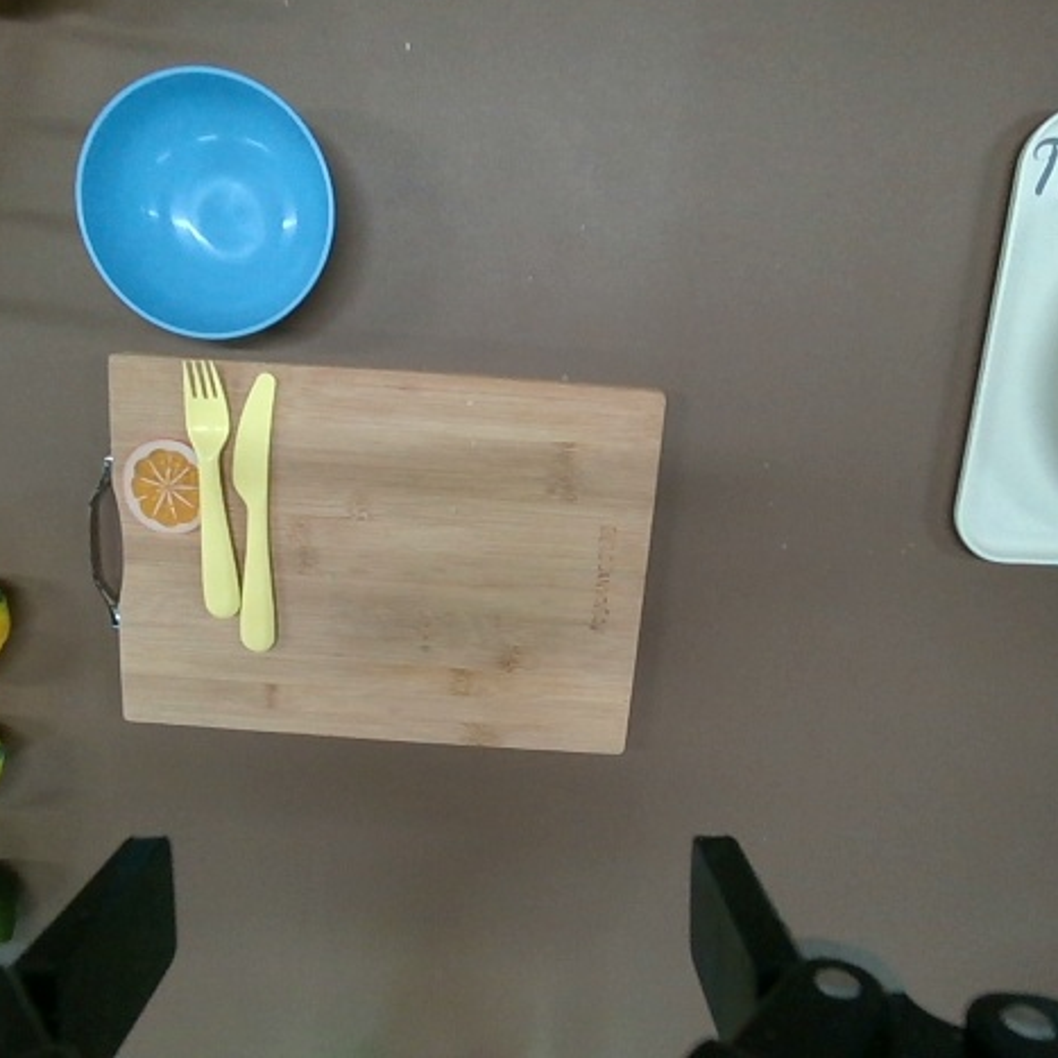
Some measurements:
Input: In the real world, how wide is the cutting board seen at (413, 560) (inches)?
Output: 12.8 in
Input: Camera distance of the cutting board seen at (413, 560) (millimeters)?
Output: 541 mm
